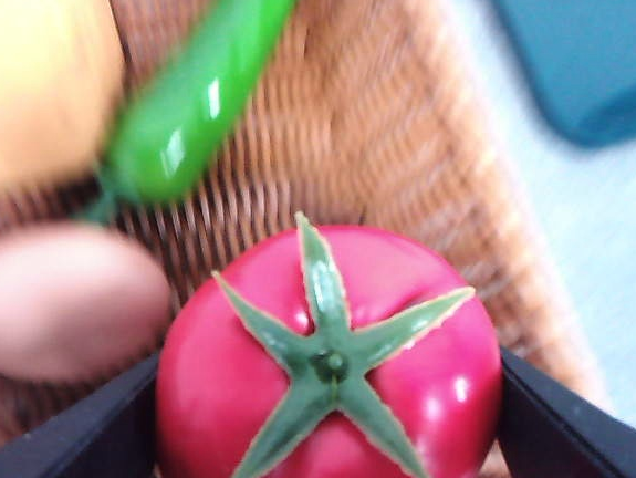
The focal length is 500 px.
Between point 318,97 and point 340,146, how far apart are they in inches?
1.11

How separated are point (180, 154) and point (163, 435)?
0.107 m

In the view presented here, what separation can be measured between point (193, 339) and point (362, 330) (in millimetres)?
36

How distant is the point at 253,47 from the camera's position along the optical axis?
194 mm

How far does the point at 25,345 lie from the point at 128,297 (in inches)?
1.23

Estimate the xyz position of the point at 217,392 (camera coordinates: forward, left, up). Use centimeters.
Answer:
(10.0, 2.0, -3.0)

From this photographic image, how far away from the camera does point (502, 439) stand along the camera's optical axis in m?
0.107

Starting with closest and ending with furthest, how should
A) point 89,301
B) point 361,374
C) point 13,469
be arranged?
1. point 13,469
2. point 361,374
3. point 89,301

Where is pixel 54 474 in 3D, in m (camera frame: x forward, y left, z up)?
(0.077, 0.040, -0.036)

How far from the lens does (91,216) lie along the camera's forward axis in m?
0.195

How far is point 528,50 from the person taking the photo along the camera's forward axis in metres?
0.260

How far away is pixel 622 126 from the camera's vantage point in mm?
251

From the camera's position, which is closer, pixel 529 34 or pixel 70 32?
pixel 70 32

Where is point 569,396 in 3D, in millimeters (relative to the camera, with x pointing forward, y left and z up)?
(93, -47, -29)

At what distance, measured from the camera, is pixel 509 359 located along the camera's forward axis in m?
0.110

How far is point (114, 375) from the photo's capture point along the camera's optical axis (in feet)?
0.560

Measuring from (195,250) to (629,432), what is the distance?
0.523 ft

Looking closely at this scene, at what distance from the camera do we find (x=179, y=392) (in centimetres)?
10.4

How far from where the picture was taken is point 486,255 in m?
0.157

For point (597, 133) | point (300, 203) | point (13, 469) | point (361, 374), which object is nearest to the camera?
point (13, 469)

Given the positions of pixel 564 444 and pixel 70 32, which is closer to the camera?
pixel 564 444

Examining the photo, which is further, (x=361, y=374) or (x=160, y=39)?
(x=160, y=39)

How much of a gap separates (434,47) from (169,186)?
0.104 meters
